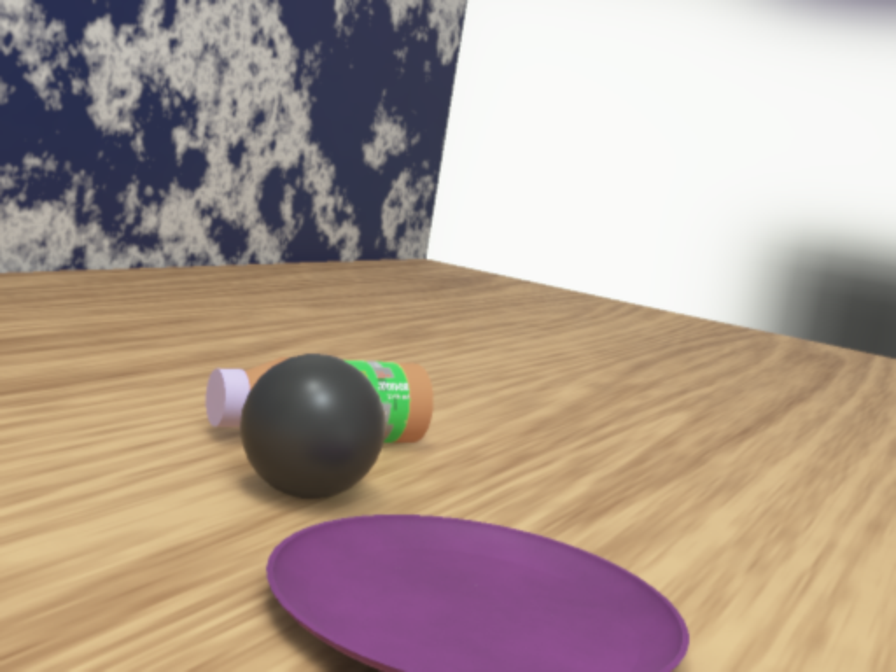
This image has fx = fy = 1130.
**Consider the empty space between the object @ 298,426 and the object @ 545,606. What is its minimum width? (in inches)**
1.2 inches

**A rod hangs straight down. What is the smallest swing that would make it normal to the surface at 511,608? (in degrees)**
0 deg

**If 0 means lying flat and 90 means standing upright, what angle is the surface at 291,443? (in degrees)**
89 deg

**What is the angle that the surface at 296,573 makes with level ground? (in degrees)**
27 deg

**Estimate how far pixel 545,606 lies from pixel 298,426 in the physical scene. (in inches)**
5.2 inches

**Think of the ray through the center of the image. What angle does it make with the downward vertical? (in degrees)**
81 deg

